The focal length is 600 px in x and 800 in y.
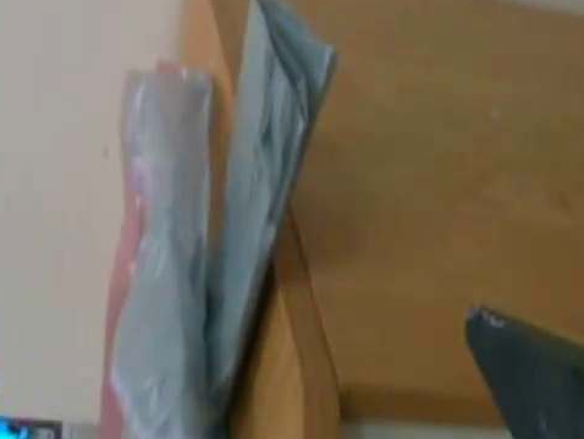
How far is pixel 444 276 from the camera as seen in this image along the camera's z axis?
9.97 inches

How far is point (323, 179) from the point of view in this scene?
0.275 metres

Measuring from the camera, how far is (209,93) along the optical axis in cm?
32.4

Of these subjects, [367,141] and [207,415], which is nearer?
[207,415]

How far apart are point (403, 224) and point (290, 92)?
3.73 inches

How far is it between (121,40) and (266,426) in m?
0.332

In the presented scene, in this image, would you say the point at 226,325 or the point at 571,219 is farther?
the point at 571,219

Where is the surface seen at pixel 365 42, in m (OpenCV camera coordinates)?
(0.044, -0.083, 0.395)

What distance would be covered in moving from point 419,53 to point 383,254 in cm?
18.9

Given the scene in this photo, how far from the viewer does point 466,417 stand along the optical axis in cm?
22.5

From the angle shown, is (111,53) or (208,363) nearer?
(208,363)

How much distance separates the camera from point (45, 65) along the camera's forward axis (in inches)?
18.17

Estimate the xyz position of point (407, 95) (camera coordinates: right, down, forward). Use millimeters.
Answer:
(63, -52, 359)

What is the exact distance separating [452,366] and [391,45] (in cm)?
21.8

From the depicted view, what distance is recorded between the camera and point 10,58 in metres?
0.451

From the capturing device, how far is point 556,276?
0.919 feet

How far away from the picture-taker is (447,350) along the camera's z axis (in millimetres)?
226
